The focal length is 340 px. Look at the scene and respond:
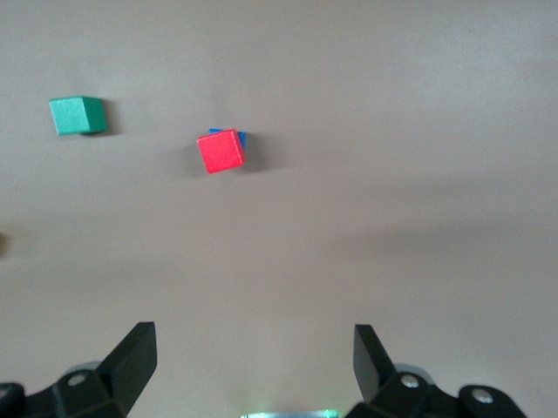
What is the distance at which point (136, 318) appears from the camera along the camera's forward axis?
0.60 m

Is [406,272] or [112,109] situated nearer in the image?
[112,109]

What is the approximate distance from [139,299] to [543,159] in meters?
0.71

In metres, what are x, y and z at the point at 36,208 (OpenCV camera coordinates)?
(-0.407, -0.003, 0.555)

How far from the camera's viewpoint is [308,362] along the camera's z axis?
62.4 cm

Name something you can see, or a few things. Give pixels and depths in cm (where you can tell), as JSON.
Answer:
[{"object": "blue cube", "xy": [241, 136]}, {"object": "red block", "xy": [221, 151], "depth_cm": 44.1}]

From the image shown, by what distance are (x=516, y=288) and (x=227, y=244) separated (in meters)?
0.51

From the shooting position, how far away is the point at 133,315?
0.60 metres

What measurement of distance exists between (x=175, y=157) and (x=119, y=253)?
0.646 ft

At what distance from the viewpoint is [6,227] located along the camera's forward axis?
56.3cm

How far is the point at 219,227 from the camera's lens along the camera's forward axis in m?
0.56

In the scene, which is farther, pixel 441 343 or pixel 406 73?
pixel 441 343

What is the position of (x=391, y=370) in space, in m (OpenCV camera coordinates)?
(0.038, 0.056, 0.116)

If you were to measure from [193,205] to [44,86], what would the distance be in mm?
287

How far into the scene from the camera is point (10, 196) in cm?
55.0

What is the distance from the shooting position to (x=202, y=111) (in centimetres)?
51.9

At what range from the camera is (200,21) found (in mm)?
489

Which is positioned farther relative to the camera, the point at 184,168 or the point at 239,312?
the point at 239,312
